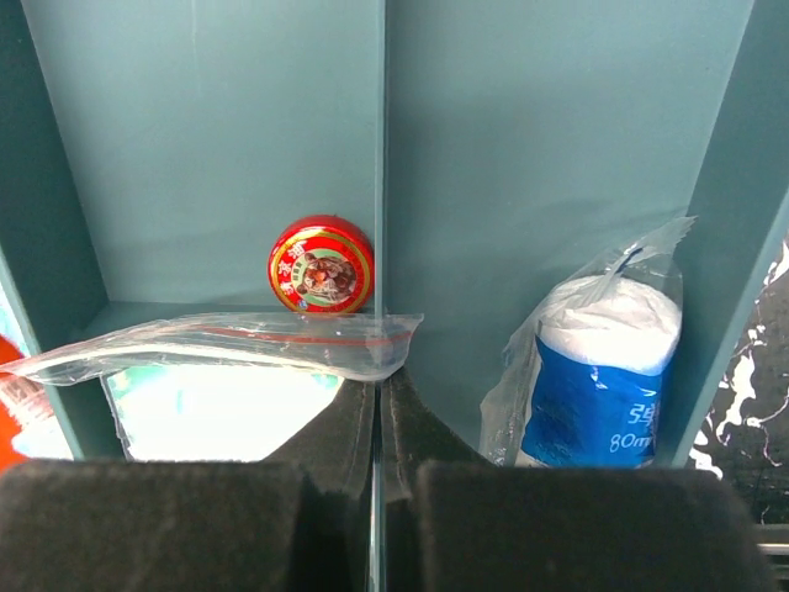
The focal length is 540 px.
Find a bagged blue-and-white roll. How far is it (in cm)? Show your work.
Position in the image: (571, 406)
Endpoints: (522, 325), (669, 357)
Span in the image = sqrt((669 - 522)**2 + (357 - 325)**2) = 150 px
True span ~ 3.4 cm
Distance = focal length * true span / span in the image = 540 * 3.4 / 150 = 12.2 cm
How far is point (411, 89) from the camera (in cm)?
11.6
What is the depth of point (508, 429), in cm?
14.1
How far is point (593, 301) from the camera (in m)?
0.124
